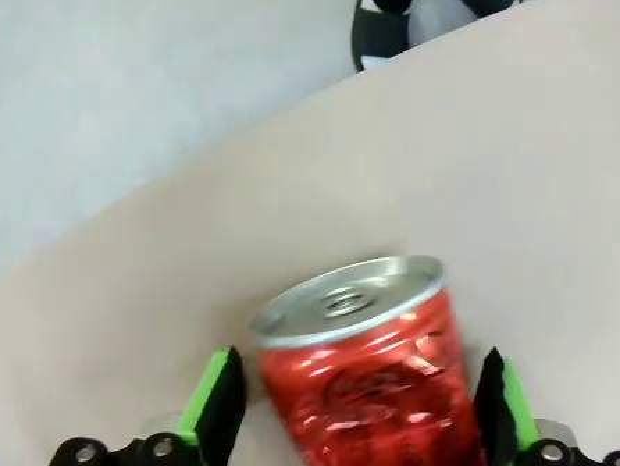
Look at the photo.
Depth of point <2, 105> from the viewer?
97.8 centimeters

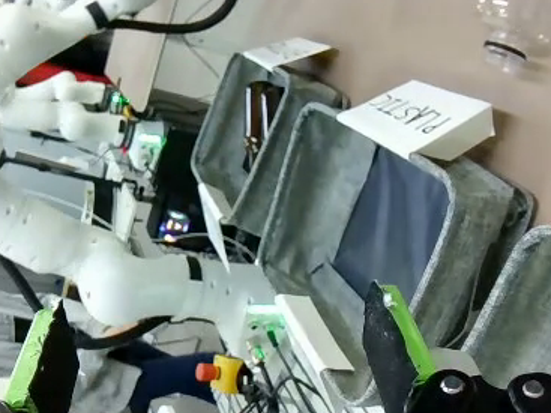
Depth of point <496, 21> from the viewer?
46.1 centimeters

